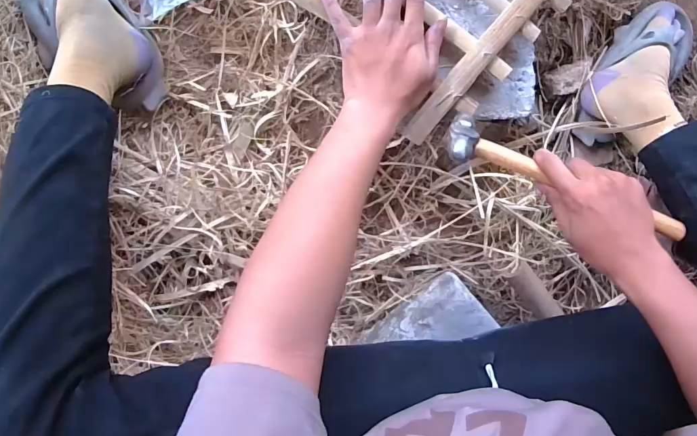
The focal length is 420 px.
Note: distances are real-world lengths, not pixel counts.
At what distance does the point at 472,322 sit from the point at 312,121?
1.092ft

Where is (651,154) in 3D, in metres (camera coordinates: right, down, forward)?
(0.373, -0.077, 0.414)

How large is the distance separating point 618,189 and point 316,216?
0.858ft

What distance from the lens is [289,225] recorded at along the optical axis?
0.309 meters

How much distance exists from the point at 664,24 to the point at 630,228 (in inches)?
14.39

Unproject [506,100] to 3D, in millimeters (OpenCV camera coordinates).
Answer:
(183, -139, 452)

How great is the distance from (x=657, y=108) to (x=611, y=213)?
222mm

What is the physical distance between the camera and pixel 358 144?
1.180 ft

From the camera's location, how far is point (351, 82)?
40.6cm

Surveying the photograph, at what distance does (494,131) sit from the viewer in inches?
20.46

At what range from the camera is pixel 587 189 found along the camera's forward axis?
1.026 feet

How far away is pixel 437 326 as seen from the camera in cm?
52.1

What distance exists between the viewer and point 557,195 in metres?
0.343

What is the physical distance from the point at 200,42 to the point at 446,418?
0.479 m

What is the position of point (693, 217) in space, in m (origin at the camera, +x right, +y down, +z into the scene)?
(0.404, 0.006, 0.371)

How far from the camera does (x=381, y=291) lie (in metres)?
0.592

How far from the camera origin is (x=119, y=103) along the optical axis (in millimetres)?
445
